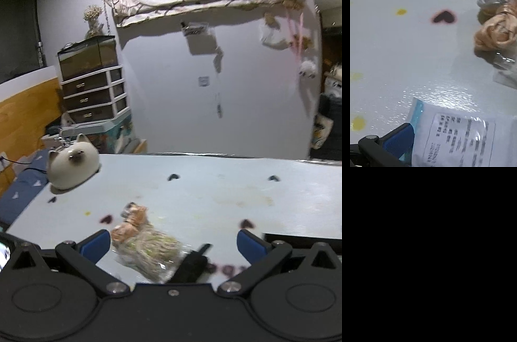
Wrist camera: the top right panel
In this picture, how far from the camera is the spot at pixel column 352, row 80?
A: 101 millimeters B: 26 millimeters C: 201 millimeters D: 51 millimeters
C
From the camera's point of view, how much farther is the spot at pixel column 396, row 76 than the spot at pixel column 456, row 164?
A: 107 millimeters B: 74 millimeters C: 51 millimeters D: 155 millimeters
C
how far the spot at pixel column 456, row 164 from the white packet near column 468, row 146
18 millimeters.
